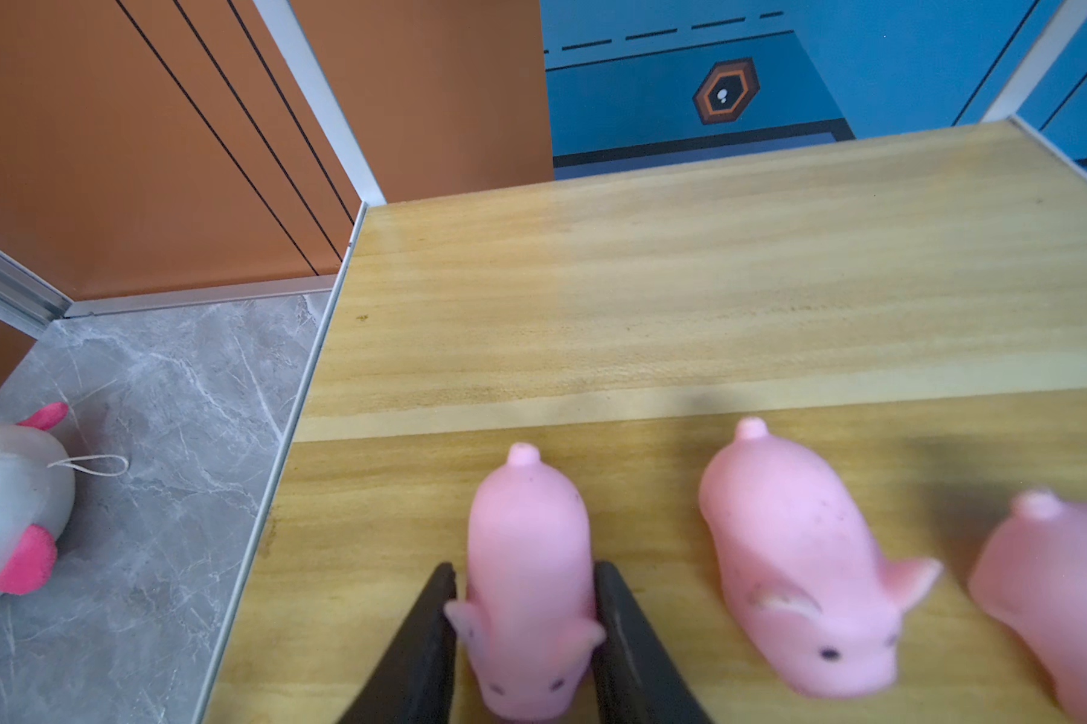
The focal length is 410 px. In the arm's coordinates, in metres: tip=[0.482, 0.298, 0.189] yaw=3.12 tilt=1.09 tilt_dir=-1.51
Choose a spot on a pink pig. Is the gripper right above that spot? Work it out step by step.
Pink pig: pixel (526, 520)
Spot straight below the gripper: (528, 585)
Error right in the image ≈ 0.003 m
Error up in the image ≈ 0.008 m
Image right, in the arm's axes = (cos(yaw), sin(yaw)) = (cos(3.12), sin(3.12)) = (-1.000, 0.022)
Image up, in the arm's axes = (-sin(yaw), cos(yaw)) = (-0.022, -1.000)
Move = error right * image right + error up * image up = 0.003 * (-1.000, 0.022) + 0.008 * (-0.022, -1.000) = (-0.003, -0.008) m
Target = tip + move = (0.482, 0.298) + (-0.003, -0.008) = (0.479, 0.290) m
Length of the move = sqrt((-0.003)^2 + (-0.008)^2) = 0.009 m
Lined up (within 0.02 m)? 0.009 < 0.02, so yes
